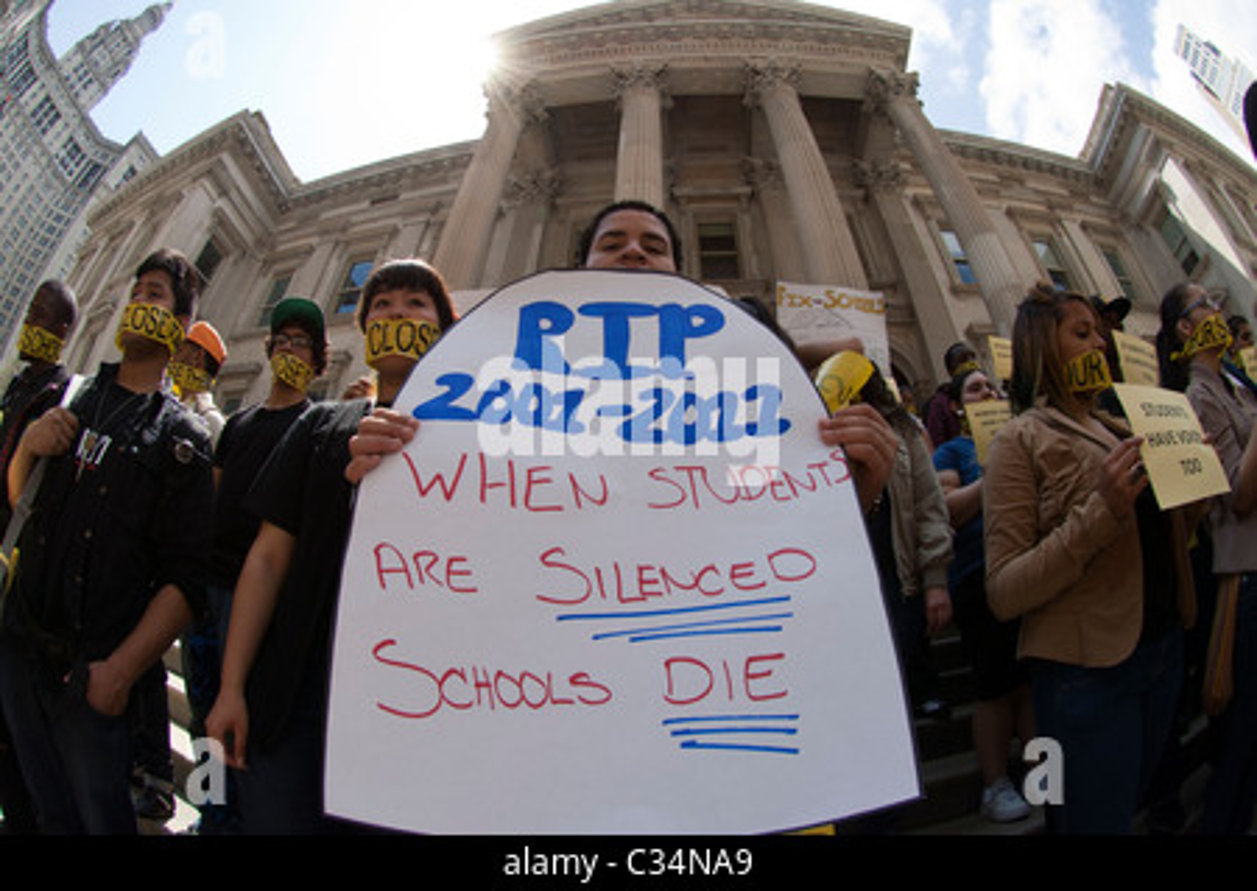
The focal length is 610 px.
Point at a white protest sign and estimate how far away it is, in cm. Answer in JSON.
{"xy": [613, 585], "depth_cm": 85.1}
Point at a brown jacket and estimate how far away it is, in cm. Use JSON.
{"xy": [1065, 543], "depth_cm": 121.7}
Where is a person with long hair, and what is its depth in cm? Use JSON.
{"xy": [1085, 565], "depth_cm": 124.7}
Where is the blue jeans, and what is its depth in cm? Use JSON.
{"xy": [1107, 733], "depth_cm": 121.7}
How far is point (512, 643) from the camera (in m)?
0.83
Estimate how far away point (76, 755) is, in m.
1.29
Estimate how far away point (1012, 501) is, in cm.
136.1
